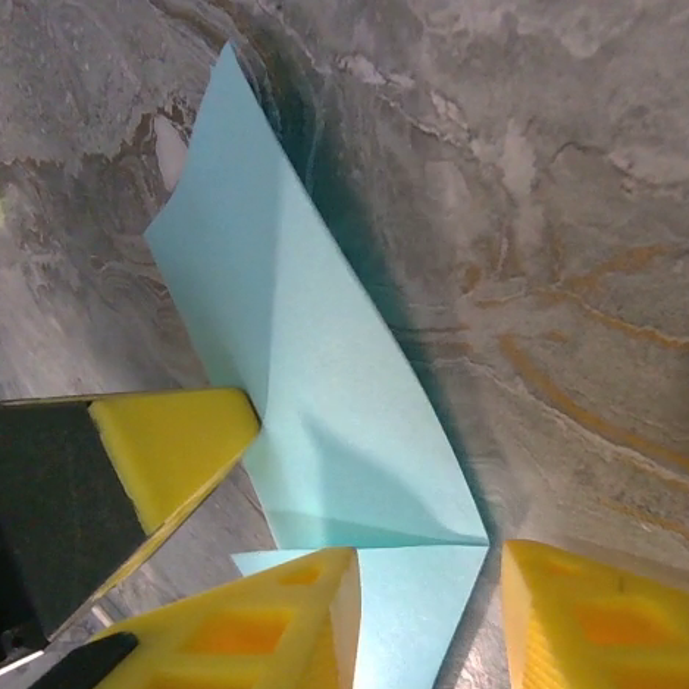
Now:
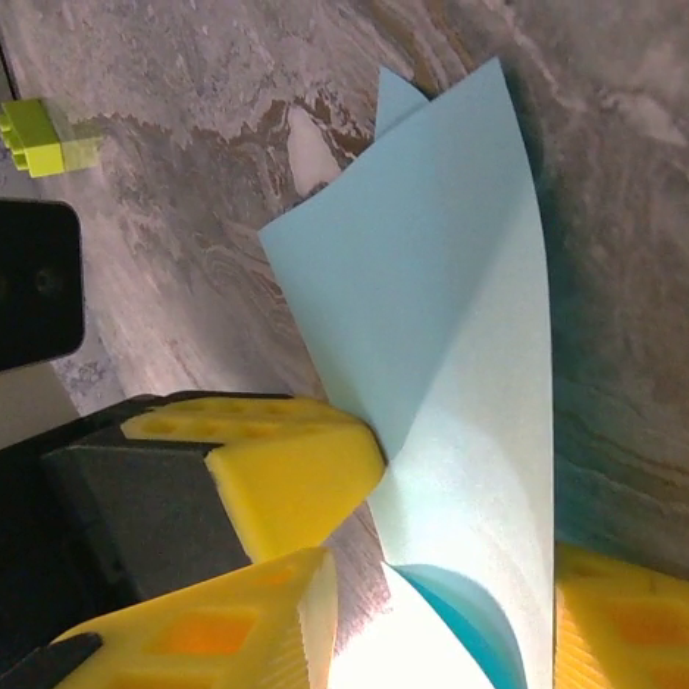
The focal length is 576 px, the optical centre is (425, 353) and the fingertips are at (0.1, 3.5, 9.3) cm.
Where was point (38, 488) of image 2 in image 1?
out of view
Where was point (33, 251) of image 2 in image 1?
out of view
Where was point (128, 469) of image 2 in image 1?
[9, 425]
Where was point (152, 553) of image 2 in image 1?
[32, 516]
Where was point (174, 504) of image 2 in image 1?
[55, 458]
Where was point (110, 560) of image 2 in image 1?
out of view
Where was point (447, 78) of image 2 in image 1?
[252, 70]
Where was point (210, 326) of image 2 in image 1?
[108, 348]
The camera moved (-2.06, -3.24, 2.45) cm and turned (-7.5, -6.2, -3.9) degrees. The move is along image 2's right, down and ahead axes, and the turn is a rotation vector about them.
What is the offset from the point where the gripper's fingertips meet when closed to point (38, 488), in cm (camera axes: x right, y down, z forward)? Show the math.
In image 1: out of view, so can't triangulate
Estimated depth ≈ 13.4 cm
Right of the camera = (x - centre x) · depth / focal length = (38 - 425) · 13.4 / 576 = -9.0 cm
Down from the camera = (y - centre y) · depth / focal length = (488 - 353) · 13.4 / 576 = 3.1 cm
From the fingertips = (right, down, depth) - fingertips = (-9.0, 3.1, 13.4) - (0.1, 3.5, 9.3) = (-9.1, -0.4, 4.1) cm
Would closing now pinch that exact spot? no
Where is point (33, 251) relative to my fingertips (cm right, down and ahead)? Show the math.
In image 1: out of view, so can't triangulate
Estimated depth ≈ 14.7 cm
Right of the camera = (x - centre x) · depth / focal length = (33 - 425) · 14.7 / 576 = -10.0 cm
Down from the camera = (y - centre y) · depth / focal length = (251 - 353) · 14.7 / 576 = -2.6 cm
From the fingertips = (right, down, depth) - fingertips = (-10.0, -2.6, 14.7) - (0.1, 3.5, 9.3) = (-10.1, -6.1, 5.4) cm
Would closing now pinch that exact spot? no
